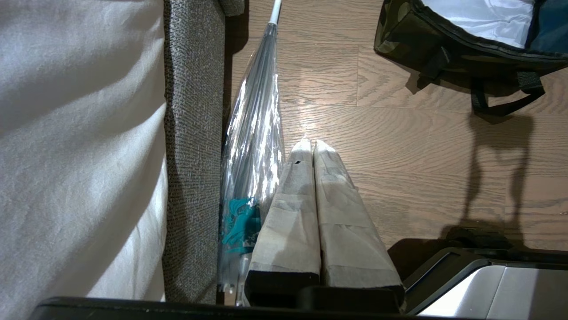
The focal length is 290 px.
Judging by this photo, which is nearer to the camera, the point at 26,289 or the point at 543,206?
the point at 26,289

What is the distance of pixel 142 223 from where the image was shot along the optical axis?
0.759 feet

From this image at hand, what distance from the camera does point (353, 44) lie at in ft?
1.984

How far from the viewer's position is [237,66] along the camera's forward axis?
61.4cm

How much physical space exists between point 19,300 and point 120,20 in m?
0.173

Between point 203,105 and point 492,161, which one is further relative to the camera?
point 492,161

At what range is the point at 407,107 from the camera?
1.963 ft

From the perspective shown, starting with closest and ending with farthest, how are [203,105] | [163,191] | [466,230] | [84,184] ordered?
1. [84,184]
2. [163,191]
3. [203,105]
4. [466,230]

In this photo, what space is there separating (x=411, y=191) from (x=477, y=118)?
0.206 meters

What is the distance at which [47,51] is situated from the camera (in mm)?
140

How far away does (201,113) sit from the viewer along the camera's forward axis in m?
0.367

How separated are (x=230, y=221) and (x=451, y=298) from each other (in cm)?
34.5

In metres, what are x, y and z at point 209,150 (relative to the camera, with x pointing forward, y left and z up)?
(0.409, 0.104, 0.019)

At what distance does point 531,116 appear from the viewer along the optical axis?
1.935ft

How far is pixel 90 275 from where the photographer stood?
0.176 metres

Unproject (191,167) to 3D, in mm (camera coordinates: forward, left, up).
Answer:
(339, 107, -4)

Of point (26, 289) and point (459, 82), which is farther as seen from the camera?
point (459, 82)

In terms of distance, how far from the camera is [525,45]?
58.8cm

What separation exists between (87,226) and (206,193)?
0.232 m

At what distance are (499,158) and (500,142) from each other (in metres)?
0.031

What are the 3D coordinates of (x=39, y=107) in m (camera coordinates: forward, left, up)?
(0.140, 0.118, 0.028)

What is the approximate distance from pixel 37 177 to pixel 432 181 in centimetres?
62.5

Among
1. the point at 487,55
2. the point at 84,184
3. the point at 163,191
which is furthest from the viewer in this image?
the point at 487,55
